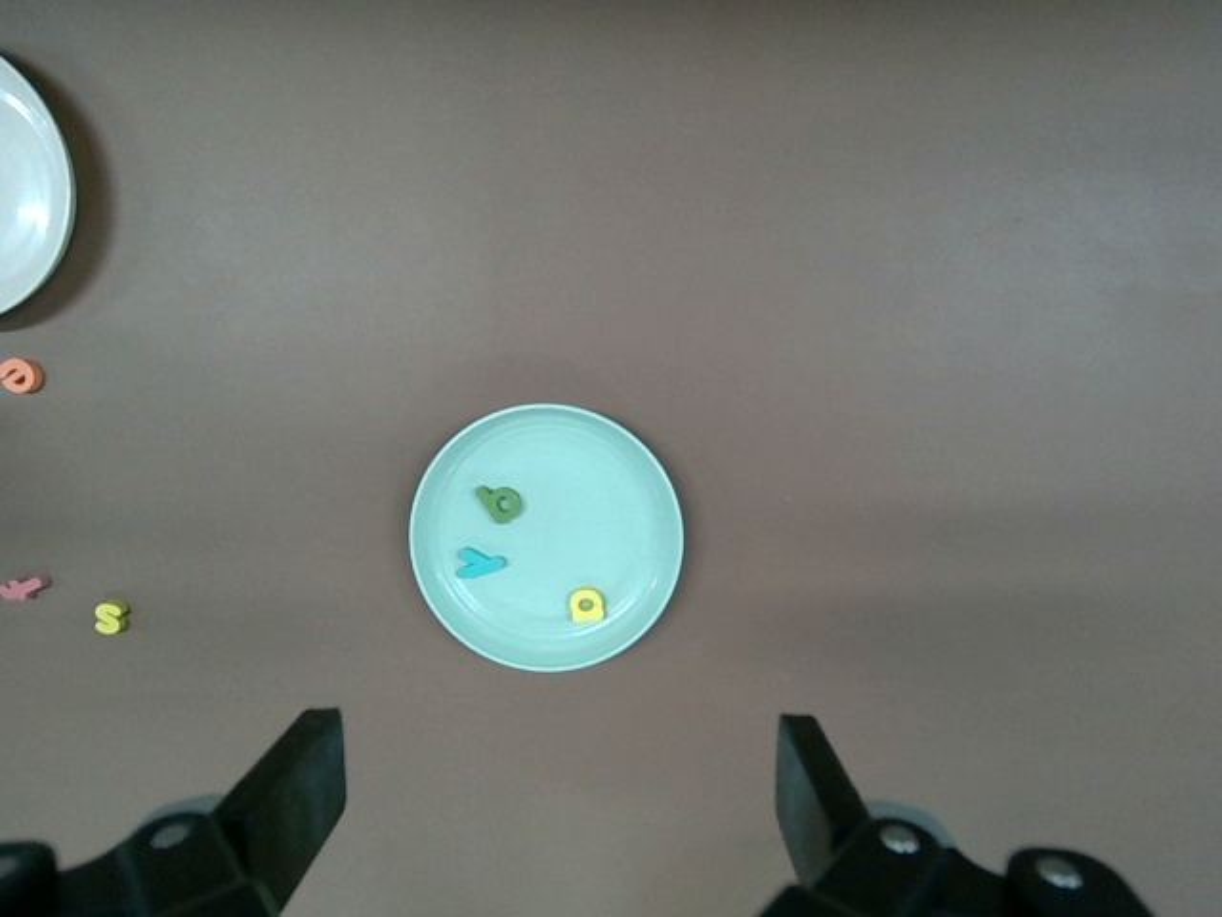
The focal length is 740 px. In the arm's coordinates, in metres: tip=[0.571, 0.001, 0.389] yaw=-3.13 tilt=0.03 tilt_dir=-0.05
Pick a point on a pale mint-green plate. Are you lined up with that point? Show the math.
Pale mint-green plate: pixel (600, 520)
Spot straight below the gripper: (611, 482)
Offset right in the image ≈ -0.008 m
Offset up in the image ≈ -0.028 m
Image right, in the arm's axes = (cos(yaw), sin(yaw)) = (cos(-3.13), sin(-3.13)) = (-1.000, -0.012)
Image up, in the arm's axes = (-sin(yaw), cos(yaw)) = (0.012, -1.000)
Move = offset right × image right + offset up × image up = -0.008 × (-1.000, -0.012) + (-0.028) × (0.012, -1.000) = (0.008, 0.028) m
Target = tip + move = (0.571, 0.001) + (0.008, 0.028) = (0.579, 0.029) m
Length of the move = √(0.008² + 0.028²) = 0.029 m
Lined up (within 0.02 m)? 0.029 ≥ 0.02, so no
